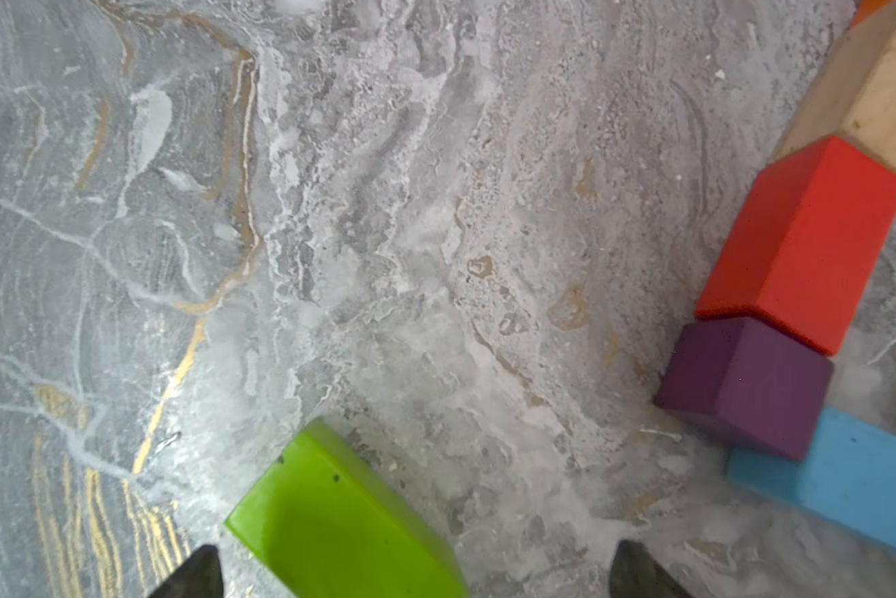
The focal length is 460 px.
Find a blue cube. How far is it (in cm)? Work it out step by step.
Pixel: (870, 482)
Edge pixels: (851, 529), (890, 434)
Size in the image = √((890 − 851)² + (529 − 434)²) = 103 px
Actual size ≈ 2.7 cm
Depth = focal length × actual size / size in the image = 460 × 2.7 / 103 = 12.1 cm
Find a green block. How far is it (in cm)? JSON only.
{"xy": [340, 539], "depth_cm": 11.6}
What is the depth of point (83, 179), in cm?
14.7
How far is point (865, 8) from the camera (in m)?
0.167
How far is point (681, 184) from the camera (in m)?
0.162
